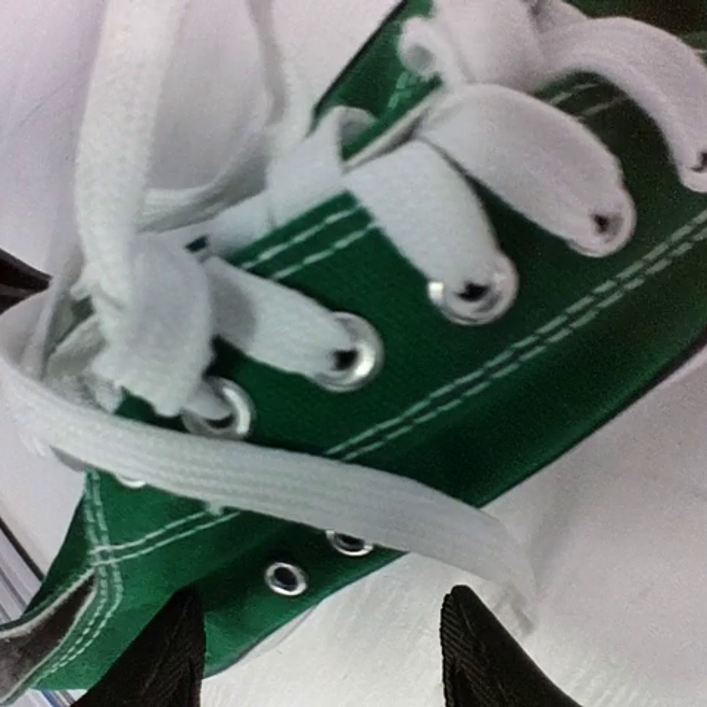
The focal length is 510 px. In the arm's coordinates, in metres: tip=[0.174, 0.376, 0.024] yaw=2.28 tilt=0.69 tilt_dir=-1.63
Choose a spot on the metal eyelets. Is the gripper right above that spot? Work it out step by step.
Metal eyelets: pixel (352, 355)
Spot straight below the gripper: (334, 608)
Error right in the picture ~ 0.019 m
Error up in the picture ~ 0.052 m
Picture right, in the arm's axes = (cos(yaw), sin(yaw)) = (cos(2.28), sin(2.28)) = (-0.651, 0.759)
Picture up, in the arm's axes = (-sin(yaw), cos(yaw)) = (-0.759, -0.651)
Move = error right * picture right + error up * picture up = 0.019 * (-0.651, 0.759) + 0.052 * (-0.759, -0.651) = (-0.052, -0.019) m
New position = tip + move = (0.174, 0.376) + (-0.052, -0.019) = (0.122, 0.357) m
Distance to move = sqrt((-0.052)**2 + (-0.019)**2) = 0.055 m
Lined up (within 0.02 m)? 0.055 >= 0.02, so no
